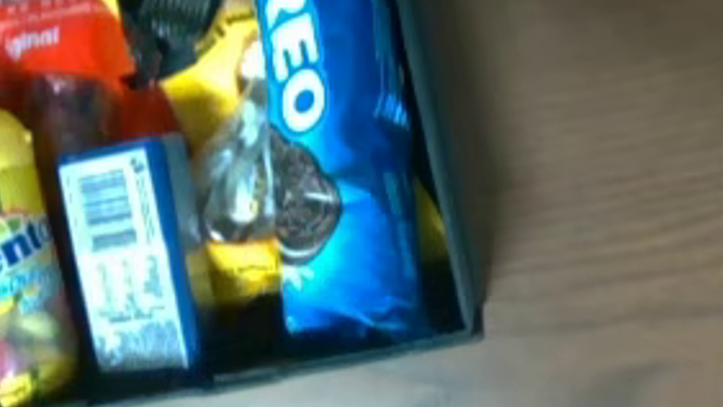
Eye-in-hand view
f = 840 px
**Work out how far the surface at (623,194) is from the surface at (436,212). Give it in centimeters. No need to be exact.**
My estimate is 9 centimeters.

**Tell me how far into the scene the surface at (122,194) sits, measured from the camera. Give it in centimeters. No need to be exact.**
Looks like 26 centimeters.

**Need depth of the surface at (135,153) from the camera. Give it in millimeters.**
That's 260 millimeters.

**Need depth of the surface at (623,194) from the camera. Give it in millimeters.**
312 millimeters from the camera.

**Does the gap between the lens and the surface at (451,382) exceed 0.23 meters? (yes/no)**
yes

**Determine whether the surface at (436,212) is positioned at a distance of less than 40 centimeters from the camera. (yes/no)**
yes

